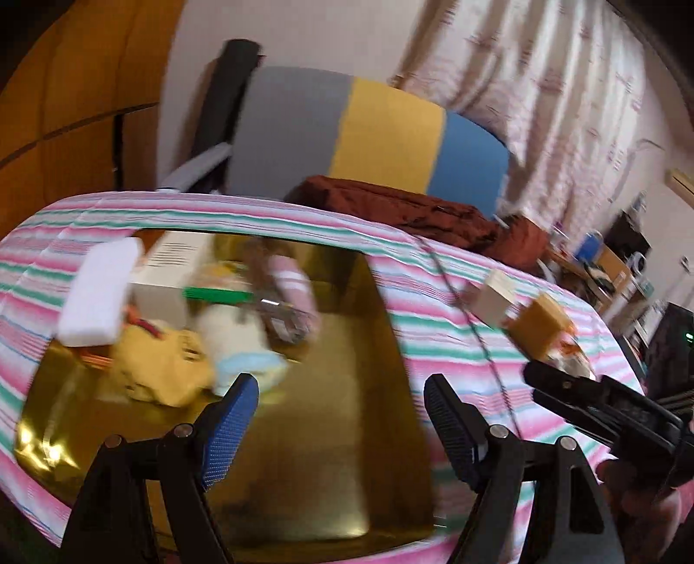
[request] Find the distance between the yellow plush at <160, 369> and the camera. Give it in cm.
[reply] ~13.4 cm
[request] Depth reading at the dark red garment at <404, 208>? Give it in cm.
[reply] ~86.1 cm
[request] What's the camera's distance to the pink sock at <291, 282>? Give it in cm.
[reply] ~23.8 cm
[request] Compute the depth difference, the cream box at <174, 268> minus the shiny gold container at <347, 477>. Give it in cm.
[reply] ~2.5 cm
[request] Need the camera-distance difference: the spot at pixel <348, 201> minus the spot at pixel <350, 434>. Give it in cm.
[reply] ~63.0 cm
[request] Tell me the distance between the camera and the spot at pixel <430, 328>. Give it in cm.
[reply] ~29.5 cm
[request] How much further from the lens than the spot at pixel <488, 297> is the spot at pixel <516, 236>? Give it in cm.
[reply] ~24.8 cm
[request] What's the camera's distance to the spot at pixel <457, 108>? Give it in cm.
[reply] ~85.4 cm
